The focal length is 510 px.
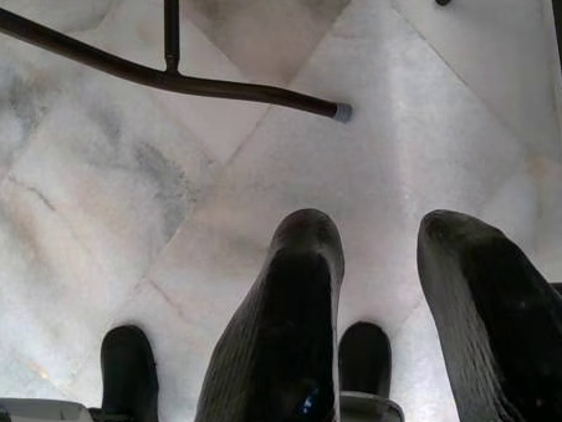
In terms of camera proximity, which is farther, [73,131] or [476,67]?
[73,131]

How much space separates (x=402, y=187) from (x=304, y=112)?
0.171 metres

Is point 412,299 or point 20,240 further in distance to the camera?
point 20,240

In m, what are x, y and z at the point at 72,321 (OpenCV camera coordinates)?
(-0.283, 0.150, 0.719)

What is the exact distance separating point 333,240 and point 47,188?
747 mm

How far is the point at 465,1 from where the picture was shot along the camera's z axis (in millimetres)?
674

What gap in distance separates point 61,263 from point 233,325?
0.726m

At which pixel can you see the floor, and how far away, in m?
(300,13), 0.722 m

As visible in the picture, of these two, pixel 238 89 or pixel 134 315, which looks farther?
pixel 134 315

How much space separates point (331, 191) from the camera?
0.674 m

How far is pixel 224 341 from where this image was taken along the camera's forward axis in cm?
7.3

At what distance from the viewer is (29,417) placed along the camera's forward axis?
1.362ft

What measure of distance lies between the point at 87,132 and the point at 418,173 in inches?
18.80

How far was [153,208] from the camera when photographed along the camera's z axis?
71.7 centimetres

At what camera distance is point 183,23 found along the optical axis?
75.6cm

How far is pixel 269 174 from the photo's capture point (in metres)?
0.692

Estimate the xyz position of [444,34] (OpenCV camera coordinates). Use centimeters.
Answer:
(22.7, -24.6, 67.3)

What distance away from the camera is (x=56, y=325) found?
72.3 centimetres
